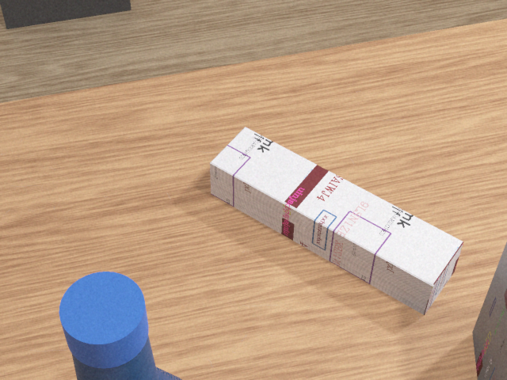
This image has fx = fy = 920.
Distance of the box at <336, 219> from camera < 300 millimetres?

no

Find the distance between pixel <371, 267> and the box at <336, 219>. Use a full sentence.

Going straight from pixel <371, 267> to the box at <336, 219> covers 43 millimetres.

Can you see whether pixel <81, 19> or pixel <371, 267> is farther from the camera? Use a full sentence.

Looking at pixel <81, 19> and pixel <371, 267>, the one further back is pixel <81, 19>.

